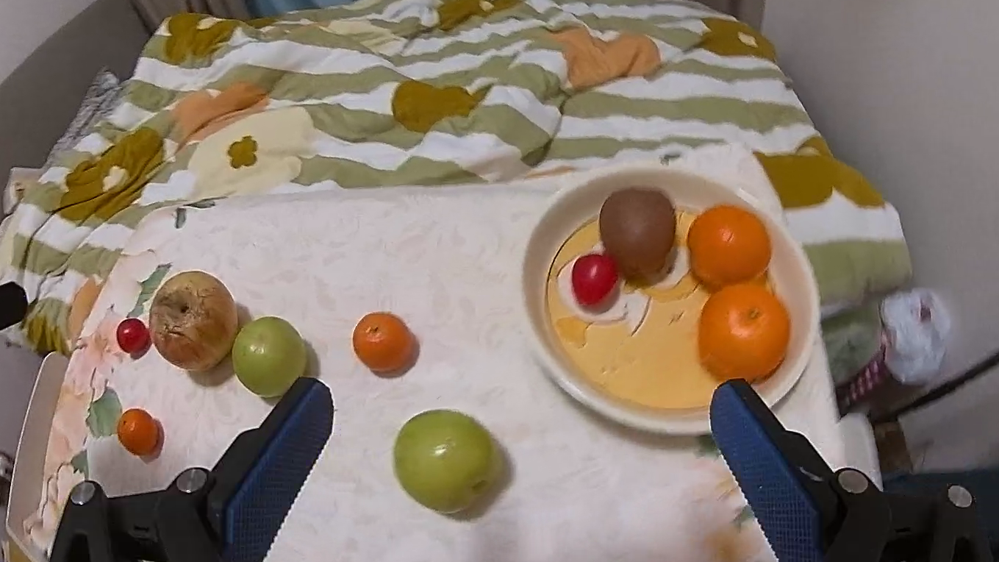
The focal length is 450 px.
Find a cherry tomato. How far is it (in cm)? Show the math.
Pixel: (593, 278)
Edges: (595, 254), (595, 305)
Size in the image = 305 - 254 = 51 px
Physical size ≈ 3.2 cm
Depth = focal length × physical size / size in the image = 450 × 3.2 / 51 = 28.2 cm
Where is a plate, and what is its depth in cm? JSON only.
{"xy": [540, 270], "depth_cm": 29.8}
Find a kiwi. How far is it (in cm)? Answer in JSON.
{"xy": [638, 225], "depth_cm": 28.1}
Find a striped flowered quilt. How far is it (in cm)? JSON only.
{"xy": [444, 108], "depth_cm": 71.1}
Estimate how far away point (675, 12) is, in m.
0.976
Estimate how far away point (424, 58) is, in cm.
91.4
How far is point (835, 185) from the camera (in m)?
0.458
